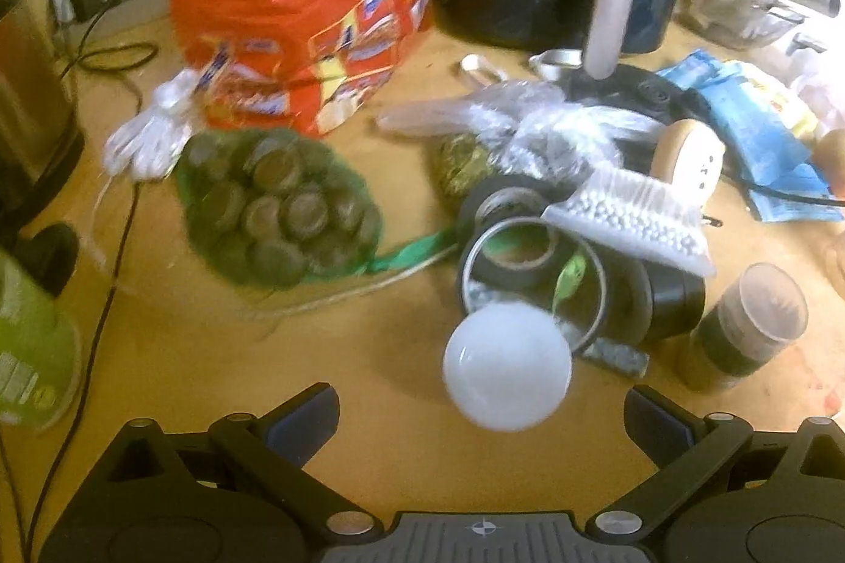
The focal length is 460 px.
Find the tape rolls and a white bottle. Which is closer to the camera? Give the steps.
Tape rolls: pixel (536, 256), depth ≈ 26.2 cm
White bottle: pixel (507, 366), depth ≈ 17.7 cm
Depths: 17.7 < 26.2
Closer to the camera: white bottle
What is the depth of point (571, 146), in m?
0.270
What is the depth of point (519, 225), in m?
0.265
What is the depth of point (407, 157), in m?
0.308
